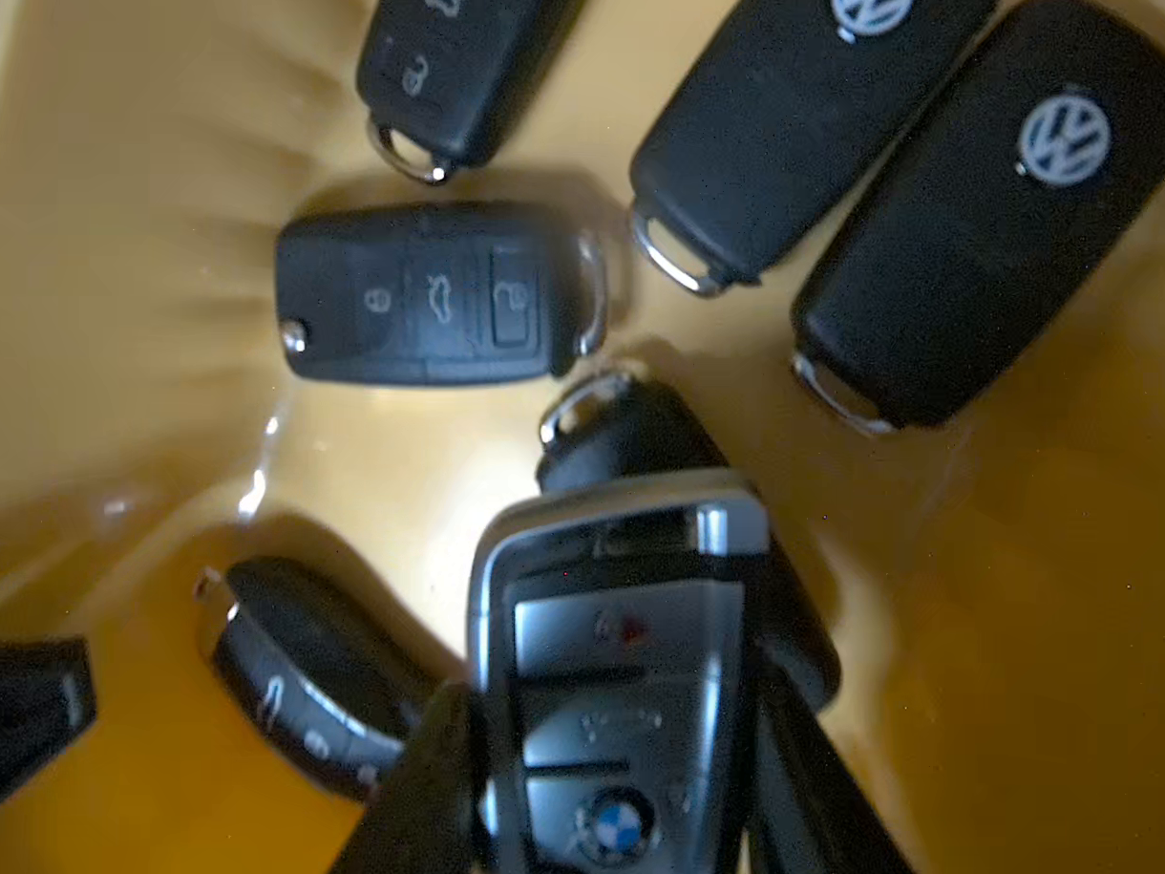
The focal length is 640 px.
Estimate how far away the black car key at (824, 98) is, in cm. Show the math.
Physical size ≈ 3.2 cm
Endpoints: (725, 18), (884, 146)
Apparent size = √((884 − 725)² + (146 − 18)²) = 204 px
Distance from the camera = focal length × physical size ÷ apparent size = 640 × 3.2 ÷ 204 = 10.0 cm
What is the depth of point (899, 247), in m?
0.10
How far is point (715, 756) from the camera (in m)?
0.07
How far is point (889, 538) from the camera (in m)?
0.12
